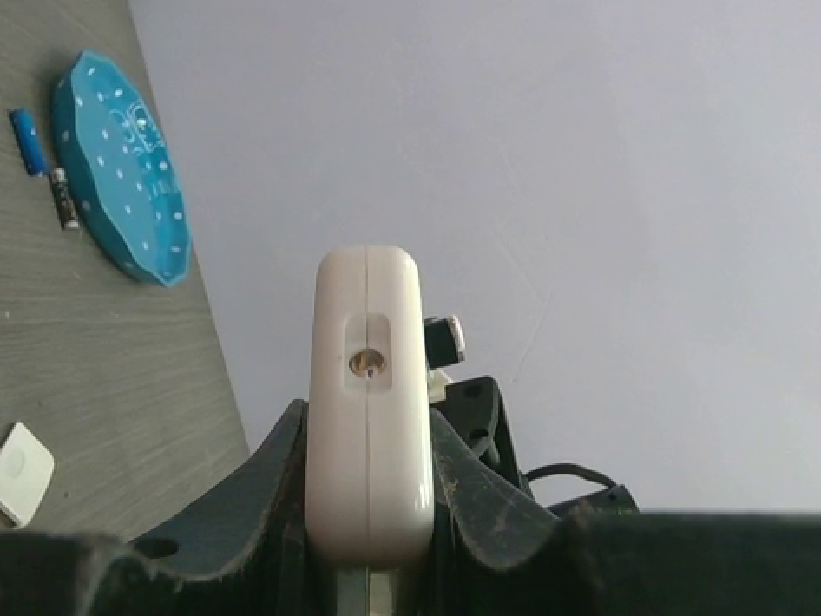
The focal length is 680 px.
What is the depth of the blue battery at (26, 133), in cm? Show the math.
Real size ~ 4.3 cm
Endpoints: (19, 110), (39, 175)
Size in the image = sqrt((39 - 19)**2 + (175 - 110)**2) = 68 px
Distance from the camera = focal length * real size / size in the image = 680 * 4.3 / 68 = 43.0 cm
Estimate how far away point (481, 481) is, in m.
0.10
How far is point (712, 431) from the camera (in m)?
0.76
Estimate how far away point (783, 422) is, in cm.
75.6
